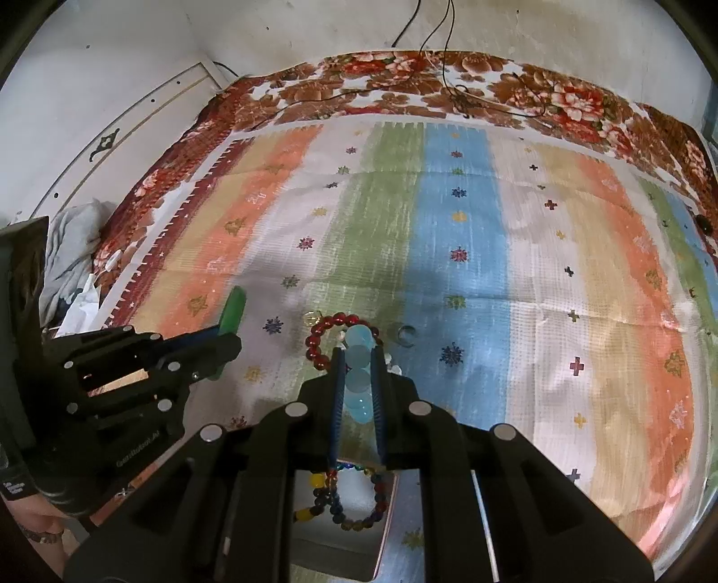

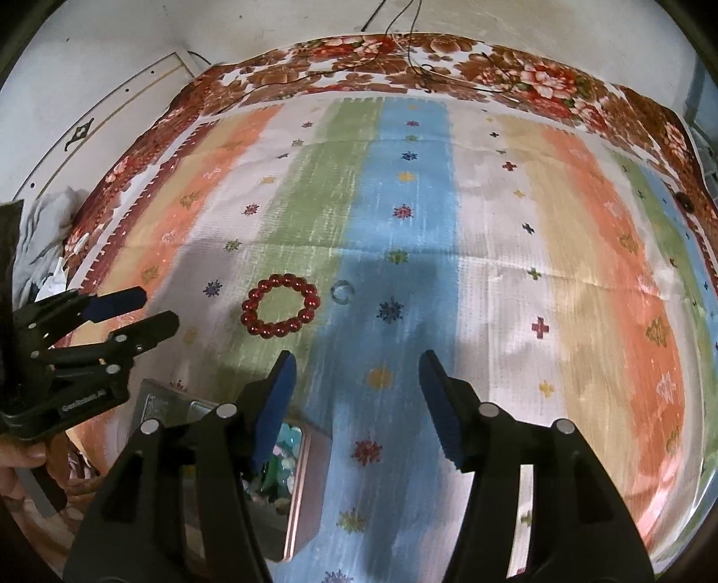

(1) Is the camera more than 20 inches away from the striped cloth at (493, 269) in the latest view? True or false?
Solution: false
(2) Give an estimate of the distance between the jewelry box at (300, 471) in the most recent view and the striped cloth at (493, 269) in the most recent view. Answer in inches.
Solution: 9 inches
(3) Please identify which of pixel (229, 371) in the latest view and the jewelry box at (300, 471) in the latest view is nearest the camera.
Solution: the jewelry box at (300, 471) in the latest view
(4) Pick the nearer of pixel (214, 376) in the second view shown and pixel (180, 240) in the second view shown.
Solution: pixel (214, 376) in the second view shown
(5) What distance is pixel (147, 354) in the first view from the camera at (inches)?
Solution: 5 inches
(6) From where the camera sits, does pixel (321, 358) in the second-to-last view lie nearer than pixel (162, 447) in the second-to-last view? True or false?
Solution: false
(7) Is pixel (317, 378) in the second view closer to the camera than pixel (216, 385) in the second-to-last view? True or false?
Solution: true
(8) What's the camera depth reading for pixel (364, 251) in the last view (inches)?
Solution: 11 inches
